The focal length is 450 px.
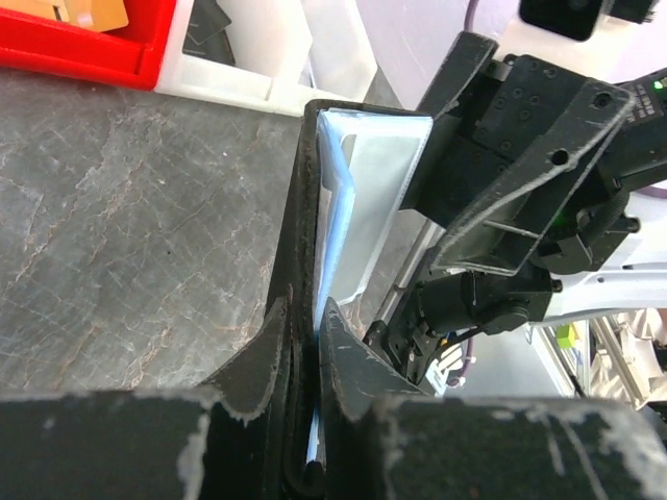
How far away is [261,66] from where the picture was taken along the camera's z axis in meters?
0.391

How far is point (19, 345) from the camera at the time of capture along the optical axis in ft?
0.728

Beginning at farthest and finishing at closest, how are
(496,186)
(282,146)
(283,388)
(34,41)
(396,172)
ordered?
(282,146) > (34,41) > (496,186) > (396,172) > (283,388)

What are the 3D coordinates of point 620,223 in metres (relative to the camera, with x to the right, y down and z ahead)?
(0.215, -0.020, 0.347)

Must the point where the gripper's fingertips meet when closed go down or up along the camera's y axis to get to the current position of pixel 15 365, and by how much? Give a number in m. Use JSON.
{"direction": "down", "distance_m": 0.039}

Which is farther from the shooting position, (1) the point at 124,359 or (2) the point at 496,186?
(1) the point at 124,359

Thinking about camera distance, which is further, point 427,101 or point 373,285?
point 373,285

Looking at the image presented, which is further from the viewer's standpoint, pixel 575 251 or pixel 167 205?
pixel 575 251

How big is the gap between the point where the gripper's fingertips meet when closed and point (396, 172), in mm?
67

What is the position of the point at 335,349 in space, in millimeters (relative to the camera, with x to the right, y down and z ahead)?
(0, 21, 97)

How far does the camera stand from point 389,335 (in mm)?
467

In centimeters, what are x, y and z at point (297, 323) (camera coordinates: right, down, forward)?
(-0.9, 1.9, 11.4)

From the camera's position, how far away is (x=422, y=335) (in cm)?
50.4

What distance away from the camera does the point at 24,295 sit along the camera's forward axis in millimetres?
230

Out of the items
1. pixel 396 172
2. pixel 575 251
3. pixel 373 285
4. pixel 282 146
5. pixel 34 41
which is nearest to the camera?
pixel 396 172

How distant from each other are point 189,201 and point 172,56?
0.328 feet

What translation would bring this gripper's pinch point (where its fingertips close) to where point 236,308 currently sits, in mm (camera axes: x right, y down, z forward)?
(-65, 25, 187)

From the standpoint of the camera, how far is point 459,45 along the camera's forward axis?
246mm

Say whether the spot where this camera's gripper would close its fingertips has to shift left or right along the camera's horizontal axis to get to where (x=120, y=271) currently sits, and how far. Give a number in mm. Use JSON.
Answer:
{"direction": "left", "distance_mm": 124}

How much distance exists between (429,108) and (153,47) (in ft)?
0.597

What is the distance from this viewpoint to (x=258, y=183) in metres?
0.395

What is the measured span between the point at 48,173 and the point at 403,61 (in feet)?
1.855

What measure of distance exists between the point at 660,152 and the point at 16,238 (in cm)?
37.3

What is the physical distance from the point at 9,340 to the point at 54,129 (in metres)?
0.130

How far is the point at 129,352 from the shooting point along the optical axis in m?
0.264

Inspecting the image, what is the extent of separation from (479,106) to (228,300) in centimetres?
21.3

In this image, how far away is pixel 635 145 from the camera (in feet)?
0.920
